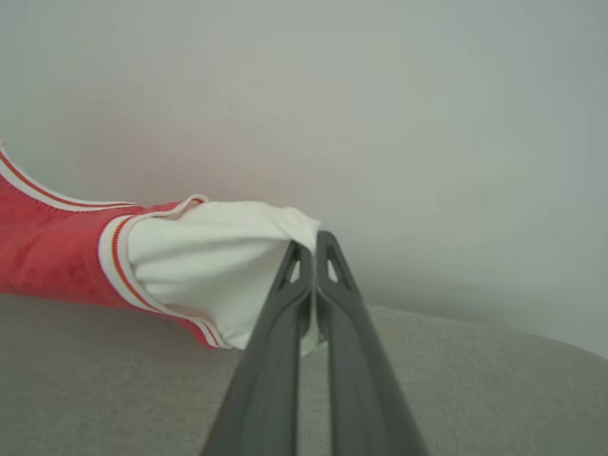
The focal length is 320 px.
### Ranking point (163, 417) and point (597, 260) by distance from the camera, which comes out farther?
point (597, 260)

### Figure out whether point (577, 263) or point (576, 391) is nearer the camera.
point (576, 391)

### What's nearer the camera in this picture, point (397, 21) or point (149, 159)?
point (397, 21)

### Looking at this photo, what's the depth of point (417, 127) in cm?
34.7

